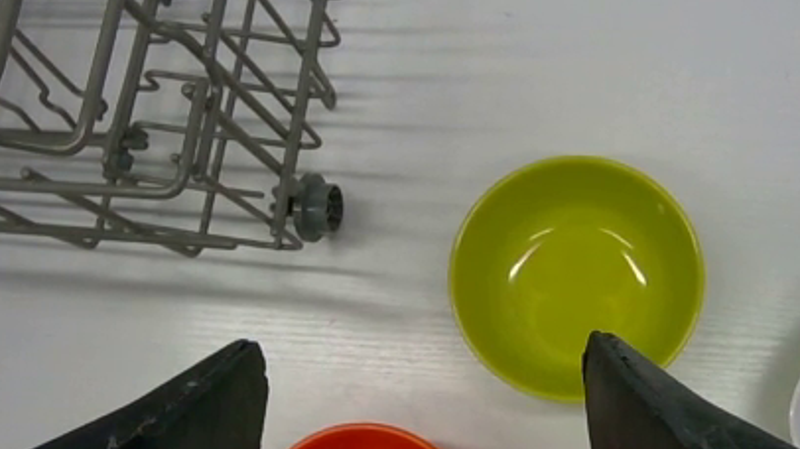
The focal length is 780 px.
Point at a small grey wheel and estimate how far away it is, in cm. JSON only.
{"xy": [318, 199], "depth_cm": 39.1}
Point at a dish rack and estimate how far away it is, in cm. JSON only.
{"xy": [85, 12], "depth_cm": 47.6}
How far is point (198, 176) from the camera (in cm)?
27.7
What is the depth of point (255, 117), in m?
0.437
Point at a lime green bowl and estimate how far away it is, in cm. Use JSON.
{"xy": [576, 245], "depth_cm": 39.1}
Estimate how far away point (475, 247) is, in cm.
37.0
